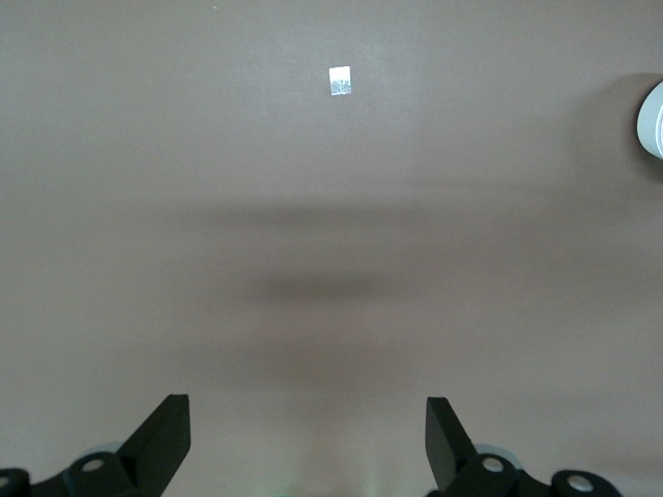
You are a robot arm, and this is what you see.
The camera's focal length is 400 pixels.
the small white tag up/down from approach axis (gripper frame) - Up 238 mm
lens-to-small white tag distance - 472 mm
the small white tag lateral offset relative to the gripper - Right 17 mm
